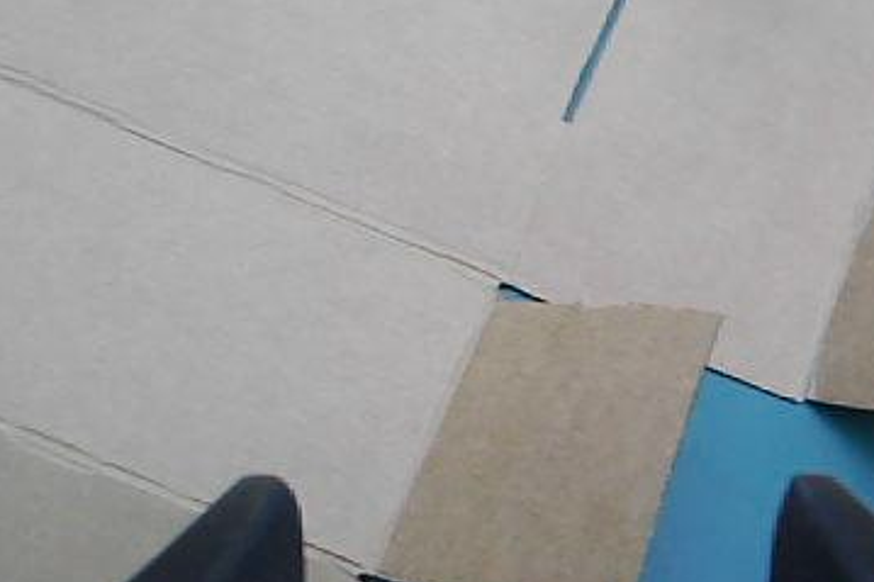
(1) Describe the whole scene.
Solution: Flattened light grey cardboard with fold lines and a narrow slot fills most of the view. A brown section sits near the lower middle, and a bright blue surface shows at the lower right and through the gaps. Two dark gripper fingertips poke in from the bottom.
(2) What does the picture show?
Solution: It shows a close view of pale, creased cardboard with brown flaps lying over a blue surface, with two dark gripper fingers at the bottom edge.
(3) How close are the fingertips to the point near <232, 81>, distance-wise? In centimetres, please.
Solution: 30.7
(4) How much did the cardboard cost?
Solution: Can't tell from the photo.
